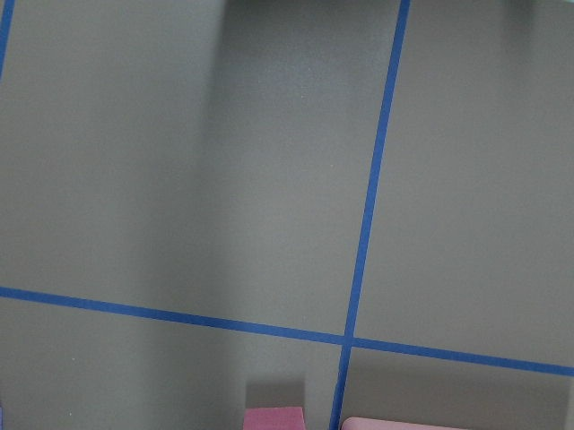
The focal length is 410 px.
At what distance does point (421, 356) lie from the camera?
0.444 m

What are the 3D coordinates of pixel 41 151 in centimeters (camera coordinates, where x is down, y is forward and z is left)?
(-6.3, 42.3, 25.1)

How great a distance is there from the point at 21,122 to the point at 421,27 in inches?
16.92

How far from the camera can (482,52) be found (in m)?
0.449

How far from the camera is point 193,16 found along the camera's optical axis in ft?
1.417

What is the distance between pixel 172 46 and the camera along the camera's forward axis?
16.96 inches

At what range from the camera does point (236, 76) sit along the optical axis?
1.425 ft

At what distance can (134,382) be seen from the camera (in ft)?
1.401

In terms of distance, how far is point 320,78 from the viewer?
43.9cm

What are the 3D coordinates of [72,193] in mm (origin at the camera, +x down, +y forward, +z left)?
(-20, 424, 221)

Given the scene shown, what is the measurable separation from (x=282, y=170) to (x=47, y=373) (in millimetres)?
319

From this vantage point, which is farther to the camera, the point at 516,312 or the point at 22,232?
the point at 516,312

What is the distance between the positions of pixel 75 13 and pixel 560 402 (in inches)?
26.19

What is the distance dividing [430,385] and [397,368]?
40 millimetres

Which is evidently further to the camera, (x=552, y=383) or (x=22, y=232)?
(x=552, y=383)

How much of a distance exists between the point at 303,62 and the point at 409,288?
267mm

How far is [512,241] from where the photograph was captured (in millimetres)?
450

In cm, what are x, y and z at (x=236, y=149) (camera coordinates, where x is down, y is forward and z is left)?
(-6.8, 43.4, 5.3)

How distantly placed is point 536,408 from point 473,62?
1.263ft

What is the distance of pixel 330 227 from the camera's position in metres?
0.439

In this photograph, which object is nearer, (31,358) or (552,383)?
(31,358)
